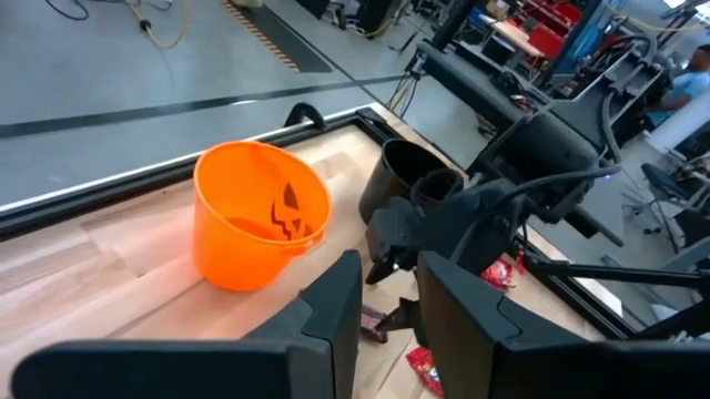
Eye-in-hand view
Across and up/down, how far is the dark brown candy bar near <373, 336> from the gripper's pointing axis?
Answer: 0.3 in right and 9.9 in down
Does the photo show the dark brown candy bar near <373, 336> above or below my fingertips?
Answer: below
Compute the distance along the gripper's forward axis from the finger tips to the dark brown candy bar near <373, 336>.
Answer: 10.4 in
